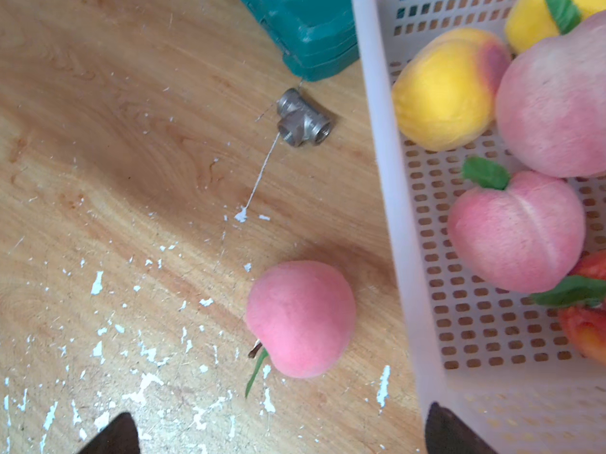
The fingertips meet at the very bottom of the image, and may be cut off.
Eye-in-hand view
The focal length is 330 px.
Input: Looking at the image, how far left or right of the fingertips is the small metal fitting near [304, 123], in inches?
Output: Probably 0.6 in right.
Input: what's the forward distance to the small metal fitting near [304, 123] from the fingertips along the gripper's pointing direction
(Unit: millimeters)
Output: 234 mm from the fingertips.
